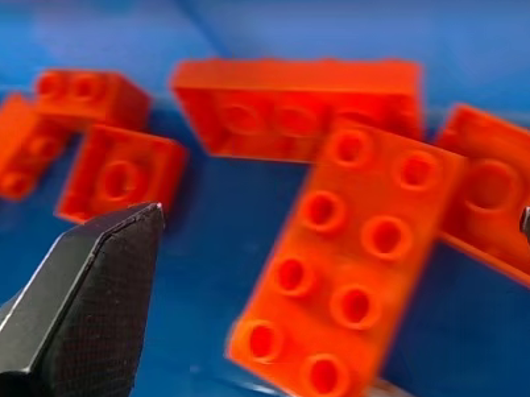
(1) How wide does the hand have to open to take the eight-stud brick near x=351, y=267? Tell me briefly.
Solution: 1.3 inches wide.
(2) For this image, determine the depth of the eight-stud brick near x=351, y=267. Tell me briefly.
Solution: About 4.6 inches.
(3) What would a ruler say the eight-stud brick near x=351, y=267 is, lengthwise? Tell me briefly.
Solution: 2.4 inches end to end.
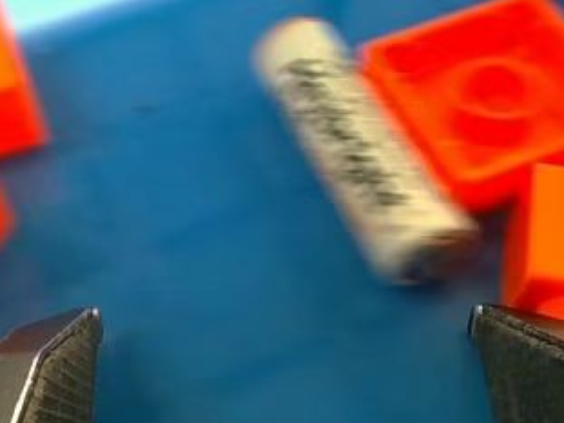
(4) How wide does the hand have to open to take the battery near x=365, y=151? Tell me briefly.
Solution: 0.6 inches wide.
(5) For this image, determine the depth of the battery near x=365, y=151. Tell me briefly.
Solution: About 4.4 inches.
